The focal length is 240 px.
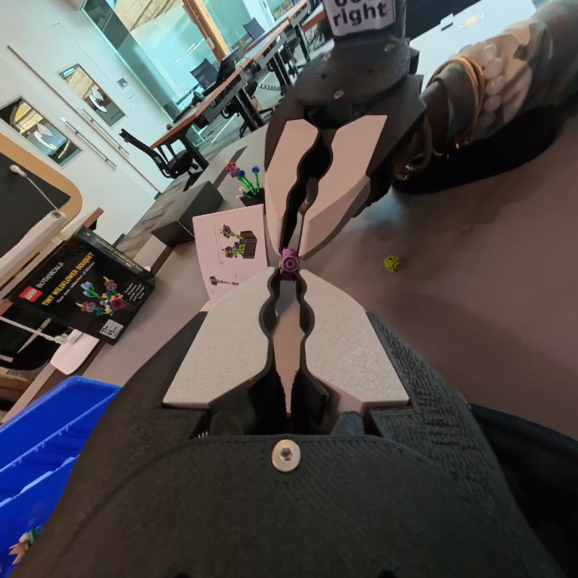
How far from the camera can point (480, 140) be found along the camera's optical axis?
0.208 meters

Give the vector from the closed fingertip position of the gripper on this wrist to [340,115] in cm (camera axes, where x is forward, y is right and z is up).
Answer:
(1.3, 3.4, 10.3)

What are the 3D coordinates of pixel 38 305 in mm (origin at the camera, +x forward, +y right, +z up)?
(313, -323, -21)

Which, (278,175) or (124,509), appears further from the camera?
(278,175)

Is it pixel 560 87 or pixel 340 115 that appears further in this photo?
pixel 560 87

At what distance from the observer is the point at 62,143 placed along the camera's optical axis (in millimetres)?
3602

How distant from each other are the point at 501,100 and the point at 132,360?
0.457 meters

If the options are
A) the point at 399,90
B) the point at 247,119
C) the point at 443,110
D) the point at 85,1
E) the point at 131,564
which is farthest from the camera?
the point at 85,1

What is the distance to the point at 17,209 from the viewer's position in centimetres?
38.1

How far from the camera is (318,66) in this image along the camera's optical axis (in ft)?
0.535

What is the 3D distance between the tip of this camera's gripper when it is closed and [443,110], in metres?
0.177

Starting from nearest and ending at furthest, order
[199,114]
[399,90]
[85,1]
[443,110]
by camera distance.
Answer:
[399,90], [443,110], [199,114], [85,1]

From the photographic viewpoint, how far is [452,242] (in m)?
0.184

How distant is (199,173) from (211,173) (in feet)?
9.675

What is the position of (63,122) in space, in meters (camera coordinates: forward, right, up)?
(3.596, -3.350, 2.466)

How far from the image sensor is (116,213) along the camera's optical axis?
13.560ft

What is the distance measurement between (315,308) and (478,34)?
1.754ft

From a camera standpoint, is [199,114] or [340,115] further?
[199,114]

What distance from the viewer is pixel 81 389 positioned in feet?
0.491

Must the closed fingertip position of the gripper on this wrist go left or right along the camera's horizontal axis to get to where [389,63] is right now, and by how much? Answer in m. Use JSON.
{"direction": "right", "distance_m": 0.060}

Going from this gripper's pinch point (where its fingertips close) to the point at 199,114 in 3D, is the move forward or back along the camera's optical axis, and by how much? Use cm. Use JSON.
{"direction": "forward", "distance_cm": 184.6}

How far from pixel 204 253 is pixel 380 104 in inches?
8.44

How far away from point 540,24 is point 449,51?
11.62 inches

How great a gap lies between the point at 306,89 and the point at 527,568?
21.5 centimetres

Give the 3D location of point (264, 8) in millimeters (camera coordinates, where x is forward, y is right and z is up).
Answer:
(4633, -475, 5352)

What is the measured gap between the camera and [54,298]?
32.6 centimetres

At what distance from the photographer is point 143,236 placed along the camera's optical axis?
3.597m
